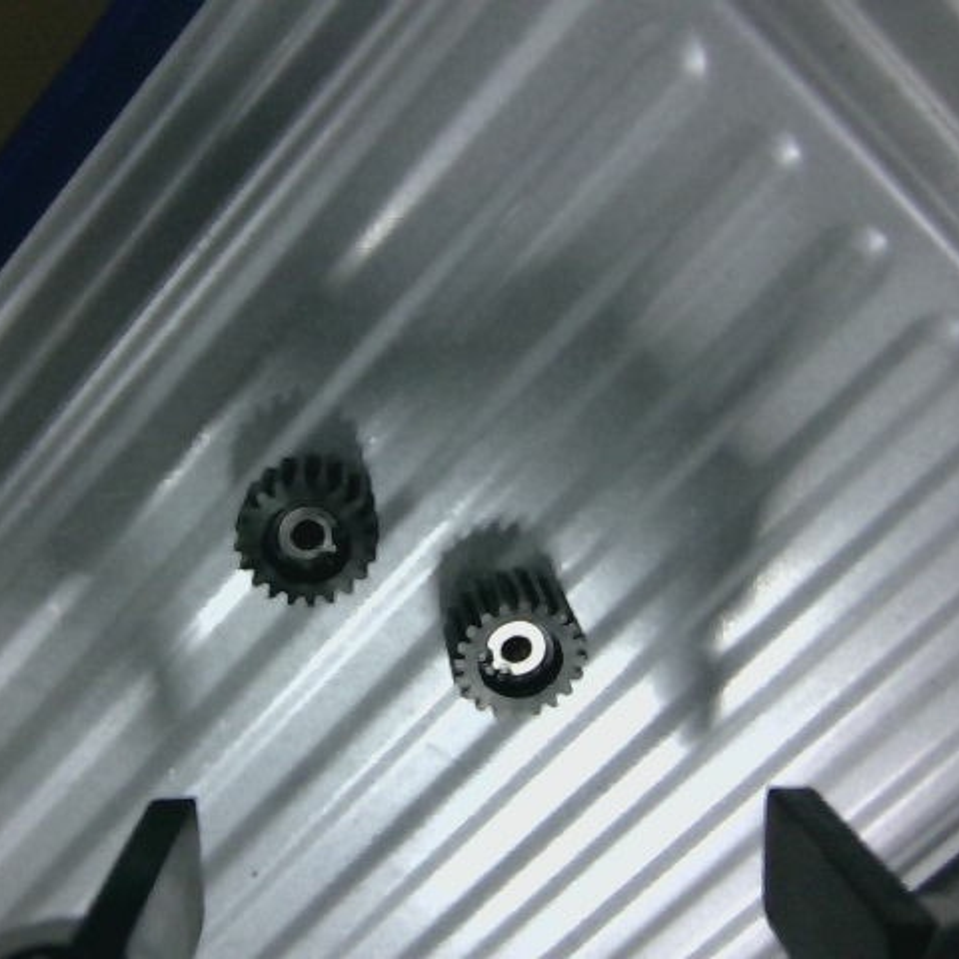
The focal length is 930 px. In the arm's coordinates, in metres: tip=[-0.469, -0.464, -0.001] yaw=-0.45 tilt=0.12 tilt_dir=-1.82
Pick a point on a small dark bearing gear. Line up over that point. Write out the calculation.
Small dark bearing gear: pixel (308, 518)
Going straight down, the gripper lands at: (474, 802)
Gap right in the image ≈ -0.026 m
Gap up in the image ≈ 0.056 m
Image right, in the arm's axes = (cos(yaw), sin(yaw)) = (cos(-0.45), sin(-0.45)) = (0.900, -0.435)
Image up, in the arm's axes = (-sin(yaw), cos(yaw)) = (0.435, 0.900)
Move = gap right × image right + gap up × image up = -0.026 × (0.900, -0.435) + 0.056 × (0.435, 0.900) = (0.001, 0.062) m
New position = tip + move = (-0.469, -0.464) + (0.001, 0.062) = (-0.468, -0.402) m
Length of the move = √(0.001² + 0.062²) = 0.062 m
Lined up before the move (within 0.02 m)? 0.062 ≥ 0.02, so no
